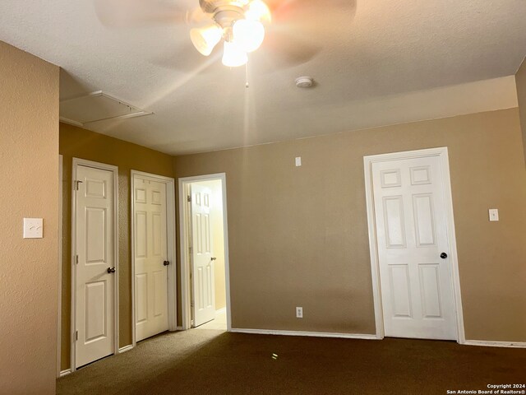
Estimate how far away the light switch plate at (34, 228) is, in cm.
231.4
